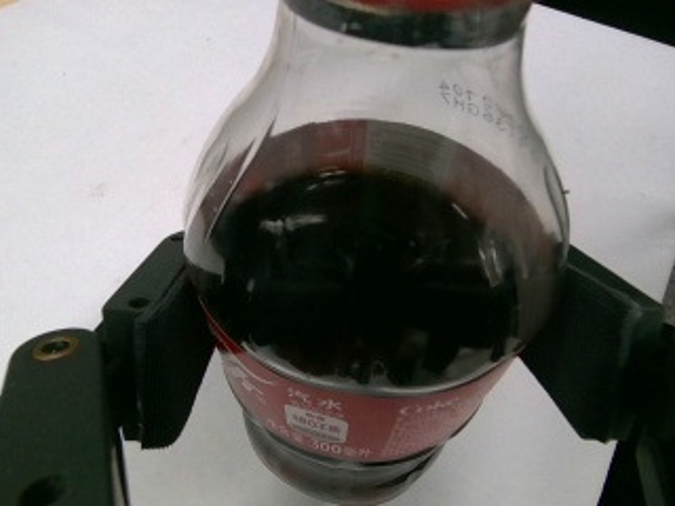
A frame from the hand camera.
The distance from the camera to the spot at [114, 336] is 7.5 cm.
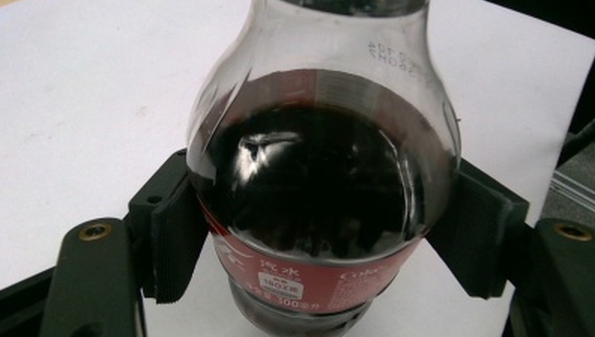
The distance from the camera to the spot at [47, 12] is 31.1 cm.
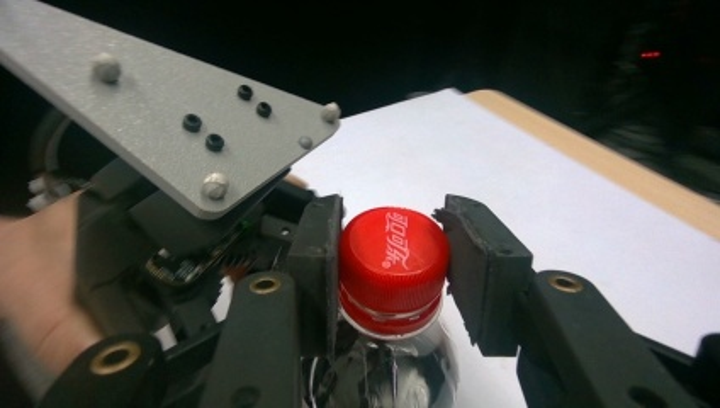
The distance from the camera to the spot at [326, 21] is 89.7 cm.
